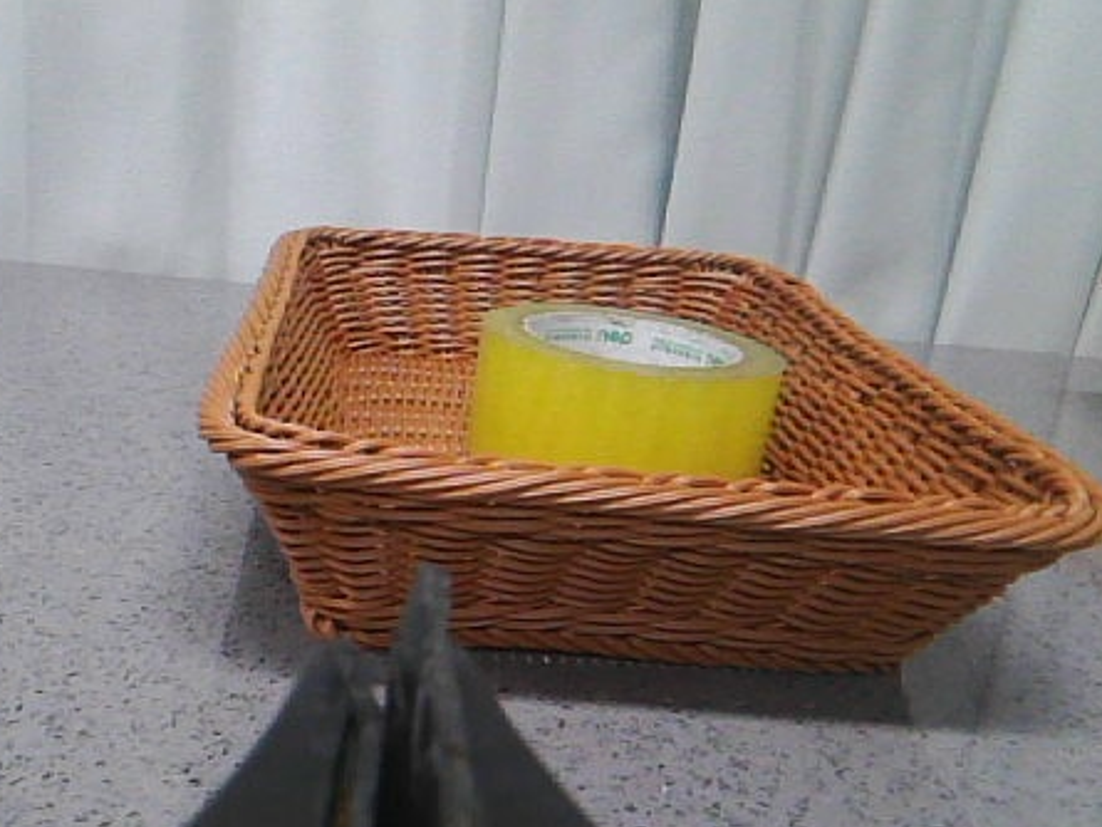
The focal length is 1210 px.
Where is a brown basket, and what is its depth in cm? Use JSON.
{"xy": [902, 503], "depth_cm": 29.7}
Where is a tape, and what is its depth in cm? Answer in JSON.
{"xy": [583, 385], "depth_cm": 40.3}
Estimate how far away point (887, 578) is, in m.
0.313
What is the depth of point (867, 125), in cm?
74.9
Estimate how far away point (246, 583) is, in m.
0.373
